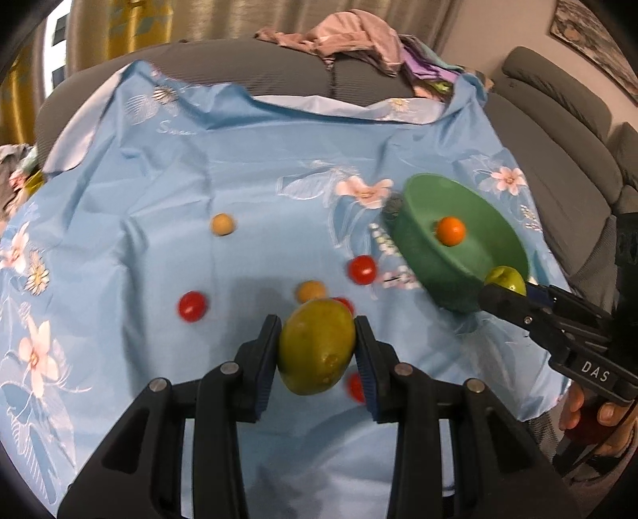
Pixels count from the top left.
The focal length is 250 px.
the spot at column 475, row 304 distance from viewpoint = 0.22 metres
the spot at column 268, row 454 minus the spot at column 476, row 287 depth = -0.06 metres
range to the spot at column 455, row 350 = 0.19 metres
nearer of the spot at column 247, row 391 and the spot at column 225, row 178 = the spot at column 247, row 391
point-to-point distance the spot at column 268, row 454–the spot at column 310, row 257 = 0.20 metres
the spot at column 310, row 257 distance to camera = 0.27 metres
